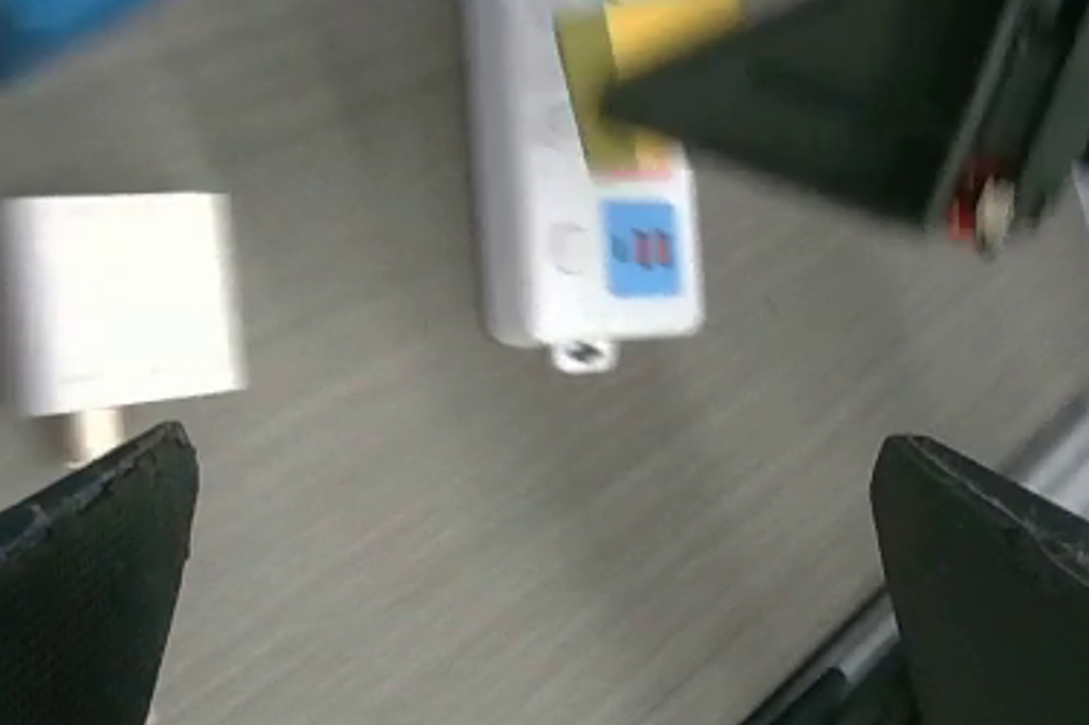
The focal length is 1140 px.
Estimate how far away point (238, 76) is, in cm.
35.0
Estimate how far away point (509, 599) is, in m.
0.397
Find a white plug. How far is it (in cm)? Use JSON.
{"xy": [119, 281], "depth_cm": 29.4}
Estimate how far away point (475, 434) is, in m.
0.393
